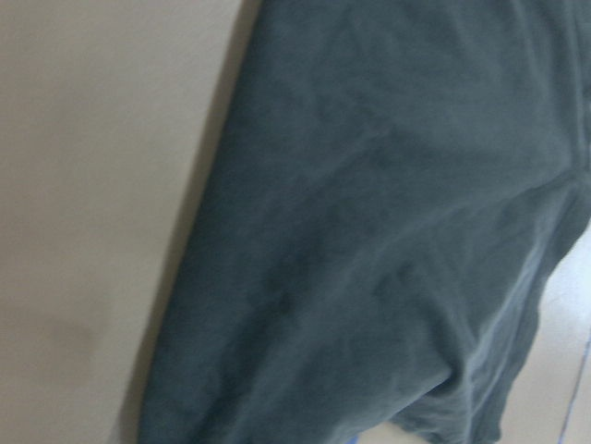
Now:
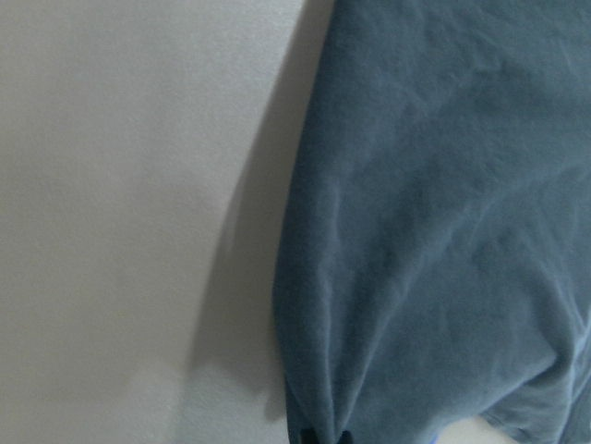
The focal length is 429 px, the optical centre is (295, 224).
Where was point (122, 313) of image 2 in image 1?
[55, 365]
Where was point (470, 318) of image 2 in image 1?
[371, 344]
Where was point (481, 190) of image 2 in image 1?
[376, 236]
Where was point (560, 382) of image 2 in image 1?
[456, 392]
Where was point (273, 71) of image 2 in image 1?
[184, 156]
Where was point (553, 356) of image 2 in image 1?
[448, 371]
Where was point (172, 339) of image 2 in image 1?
[100, 383]
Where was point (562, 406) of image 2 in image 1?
[463, 411]
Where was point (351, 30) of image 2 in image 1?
[253, 116]
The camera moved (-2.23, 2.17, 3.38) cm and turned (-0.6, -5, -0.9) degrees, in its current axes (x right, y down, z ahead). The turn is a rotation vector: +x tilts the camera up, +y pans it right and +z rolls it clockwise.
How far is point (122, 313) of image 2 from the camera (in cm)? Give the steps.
In image 1: (55, 365)
Lens distortion: small
Corrected for the turn = (55, 365) rotated by (0.6, 5, 0.9) degrees = (101, 351)
Disparity in y = 351 - 313 = 38 px
Pixels from centre = 351 - 224 = 127 px
Depth = (focal length × move down - pixels from centre × move ahead) / disparity = (429 × 2.17 - 127 × 3.38) / 38 = (930.93 - 429.26) / 38 = 501.67 / 38 = 13.2 cm
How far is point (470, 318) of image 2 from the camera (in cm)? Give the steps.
In image 1: (371, 344)
Lens distortion: small
Corrected for the turn = (371, 344) rotated by (0.6, 5, 0.9) degrees = (408, 343)
Disparity in x = 408 - 470 = -62 px
Pixels from centre = 408 - 295 = 113 px
Depth = (focal length × move right - pixels from centre × move ahead) / disparity = (429 × (-2.23) - 113 × 3.38) / (-62) = (-956.67 - 381.94) / (-62) = -1338.61 / (-62) = 21.6 cm
